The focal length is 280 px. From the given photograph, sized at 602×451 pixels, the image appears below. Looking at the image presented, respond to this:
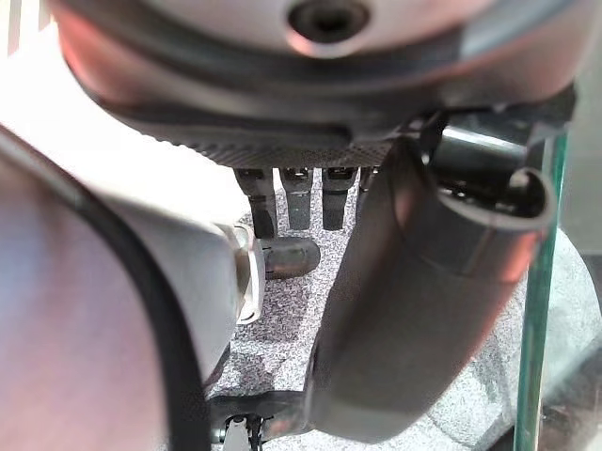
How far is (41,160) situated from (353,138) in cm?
11.8

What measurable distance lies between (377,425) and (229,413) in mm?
513

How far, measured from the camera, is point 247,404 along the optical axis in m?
0.517

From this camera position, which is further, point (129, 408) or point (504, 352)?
point (504, 352)

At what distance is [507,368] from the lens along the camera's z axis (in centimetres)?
59.1

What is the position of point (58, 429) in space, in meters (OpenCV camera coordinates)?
(-0.083, 0.063, 0.090)

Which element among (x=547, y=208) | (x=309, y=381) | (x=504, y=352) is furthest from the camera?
(x=504, y=352)

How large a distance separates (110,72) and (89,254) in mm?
78

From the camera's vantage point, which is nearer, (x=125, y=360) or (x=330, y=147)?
(x=330, y=147)

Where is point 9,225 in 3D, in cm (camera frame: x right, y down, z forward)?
(-9.4, -0.3, 8.7)

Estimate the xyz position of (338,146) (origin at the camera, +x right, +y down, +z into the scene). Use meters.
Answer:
(0.006, -0.022, 0.069)

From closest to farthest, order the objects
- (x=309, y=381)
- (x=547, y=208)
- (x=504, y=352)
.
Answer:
(x=547, y=208) < (x=309, y=381) < (x=504, y=352)

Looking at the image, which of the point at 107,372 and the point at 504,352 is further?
the point at 504,352

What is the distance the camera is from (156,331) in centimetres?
12.1

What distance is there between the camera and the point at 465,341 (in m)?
0.061

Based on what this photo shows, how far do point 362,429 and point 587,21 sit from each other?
0.113m

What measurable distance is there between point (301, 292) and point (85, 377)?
1.528 ft

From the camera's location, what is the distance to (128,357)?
11.0 centimetres

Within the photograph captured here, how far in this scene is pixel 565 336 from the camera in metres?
0.611

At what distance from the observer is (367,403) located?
0.257ft

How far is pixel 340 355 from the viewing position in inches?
3.02

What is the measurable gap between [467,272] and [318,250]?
50.8cm

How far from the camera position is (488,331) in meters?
0.062
